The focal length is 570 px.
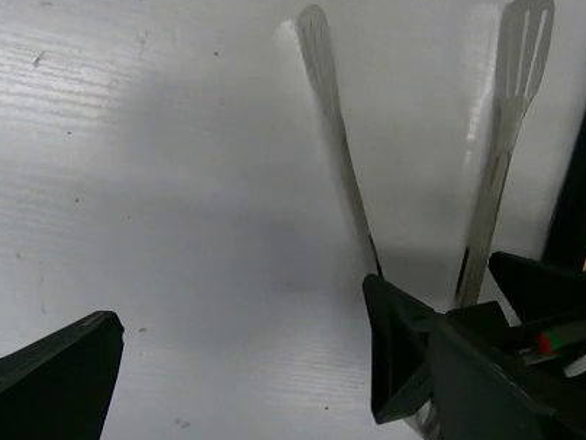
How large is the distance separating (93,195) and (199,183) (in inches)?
2.17

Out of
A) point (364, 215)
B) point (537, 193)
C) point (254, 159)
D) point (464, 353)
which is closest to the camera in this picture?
point (464, 353)

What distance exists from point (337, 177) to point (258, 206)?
0.158ft

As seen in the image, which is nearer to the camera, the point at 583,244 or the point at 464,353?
the point at 464,353

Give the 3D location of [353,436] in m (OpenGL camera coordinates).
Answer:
(0.039, -0.141, -0.363)

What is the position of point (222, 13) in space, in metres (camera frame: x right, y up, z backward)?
(-0.036, 0.105, -0.299)

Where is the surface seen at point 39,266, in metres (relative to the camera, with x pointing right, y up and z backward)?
(-0.132, -0.024, -0.296)

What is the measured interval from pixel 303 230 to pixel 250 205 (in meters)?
0.035

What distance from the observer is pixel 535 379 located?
0.318 ft

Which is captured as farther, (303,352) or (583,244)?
(583,244)

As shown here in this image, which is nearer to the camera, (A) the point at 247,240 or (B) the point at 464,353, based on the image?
(B) the point at 464,353

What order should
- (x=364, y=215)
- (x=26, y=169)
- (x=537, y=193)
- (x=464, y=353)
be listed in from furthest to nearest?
(x=537, y=193), (x=364, y=215), (x=26, y=169), (x=464, y=353)

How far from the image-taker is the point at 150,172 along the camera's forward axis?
0.993 ft

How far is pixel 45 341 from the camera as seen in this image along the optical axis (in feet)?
0.389

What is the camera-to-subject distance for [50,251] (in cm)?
29.6

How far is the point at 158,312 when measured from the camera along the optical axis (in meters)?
0.317

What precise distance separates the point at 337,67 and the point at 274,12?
0.044 m

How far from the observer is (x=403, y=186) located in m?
0.341

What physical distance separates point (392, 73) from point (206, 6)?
0.107 m

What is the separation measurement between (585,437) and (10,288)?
0.955ft

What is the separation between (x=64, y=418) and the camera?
4.43 inches

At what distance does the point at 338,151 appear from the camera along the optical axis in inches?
12.87

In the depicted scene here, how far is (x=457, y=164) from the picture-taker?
347 millimetres
